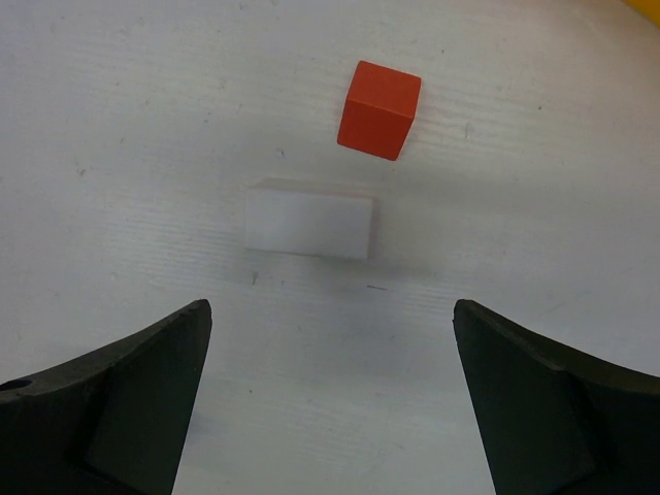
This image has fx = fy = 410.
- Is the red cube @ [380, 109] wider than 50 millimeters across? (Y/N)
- N
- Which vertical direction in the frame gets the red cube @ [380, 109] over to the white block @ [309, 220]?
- down
